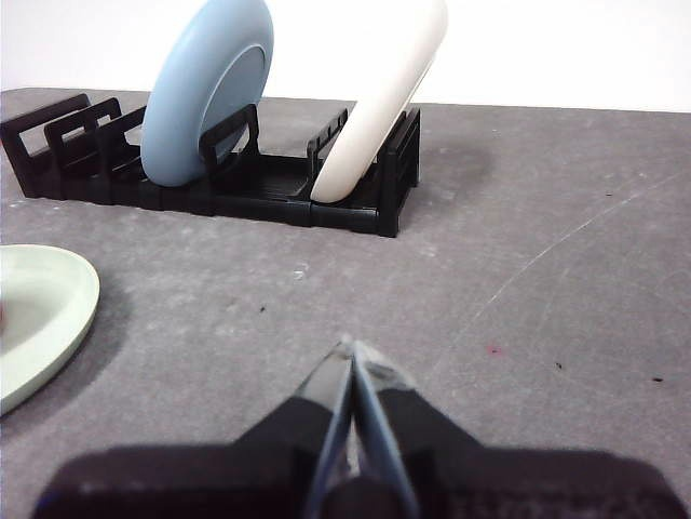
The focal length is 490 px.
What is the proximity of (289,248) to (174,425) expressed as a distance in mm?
184

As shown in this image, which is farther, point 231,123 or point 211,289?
point 231,123

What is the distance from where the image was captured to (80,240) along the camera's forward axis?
437 millimetres

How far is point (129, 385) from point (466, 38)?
0.63 m

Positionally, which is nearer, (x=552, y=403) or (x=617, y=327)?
(x=552, y=403)

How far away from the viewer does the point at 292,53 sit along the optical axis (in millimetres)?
767

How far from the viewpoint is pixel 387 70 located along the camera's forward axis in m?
0.33

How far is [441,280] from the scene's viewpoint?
1.204 ft

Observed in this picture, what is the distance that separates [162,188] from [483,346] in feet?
1.09

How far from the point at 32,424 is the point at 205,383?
3.65 inches

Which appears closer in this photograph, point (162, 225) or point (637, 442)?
point (637, 442)

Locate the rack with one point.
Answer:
[270, 189]

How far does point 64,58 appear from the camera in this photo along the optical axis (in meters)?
0.87

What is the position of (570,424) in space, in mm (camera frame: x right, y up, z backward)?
(113, -87, -257)

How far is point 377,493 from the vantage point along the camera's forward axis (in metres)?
0.09

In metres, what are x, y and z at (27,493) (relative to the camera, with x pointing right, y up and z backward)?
(-0.157, -0.114, -0.234)

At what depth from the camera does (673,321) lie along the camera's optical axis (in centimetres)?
31.8

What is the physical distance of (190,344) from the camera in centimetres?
31.9
